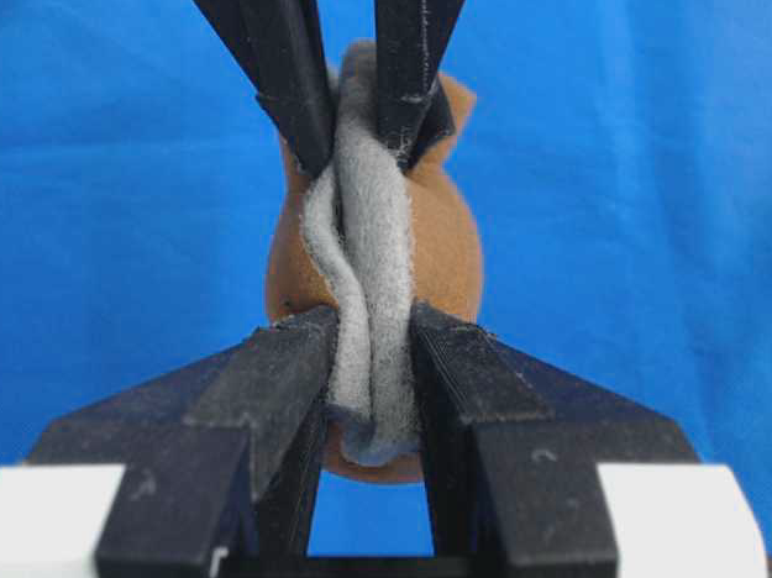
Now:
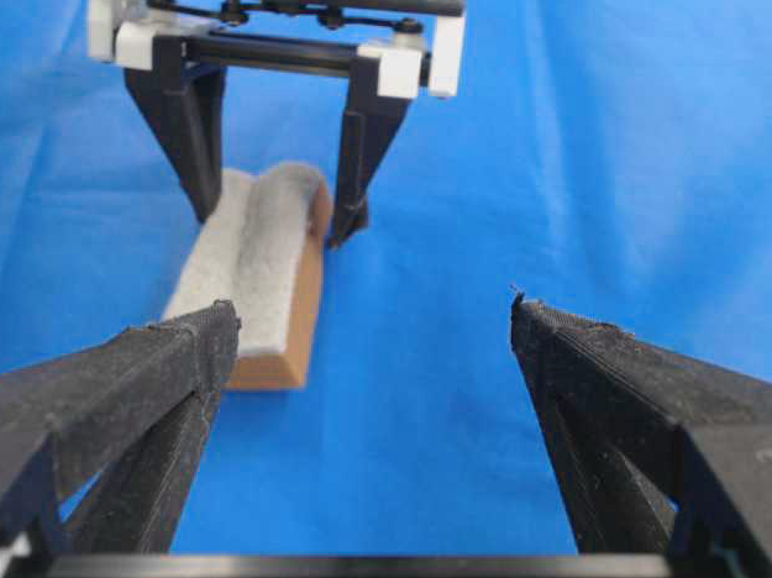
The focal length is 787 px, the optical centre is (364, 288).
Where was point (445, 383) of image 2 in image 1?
hidden
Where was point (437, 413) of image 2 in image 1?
hidden
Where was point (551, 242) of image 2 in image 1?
[621, 200]
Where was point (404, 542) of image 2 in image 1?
out of view
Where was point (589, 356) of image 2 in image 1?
on the gripper
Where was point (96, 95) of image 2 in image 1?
[35, 15]
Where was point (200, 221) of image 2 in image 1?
moved
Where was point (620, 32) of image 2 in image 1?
out of view
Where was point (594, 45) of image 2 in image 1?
out of view
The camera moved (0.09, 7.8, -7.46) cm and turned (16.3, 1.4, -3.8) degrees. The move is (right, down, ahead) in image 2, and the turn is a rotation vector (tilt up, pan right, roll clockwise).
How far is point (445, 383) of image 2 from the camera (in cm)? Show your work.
In image 1: hidden, so can't triangulate
Depth by eye ≈ 32.8 cm
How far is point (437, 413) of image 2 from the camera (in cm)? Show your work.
In image 1: hidden, so can't triangulate
Depth by eye ≈ 32.0 cm
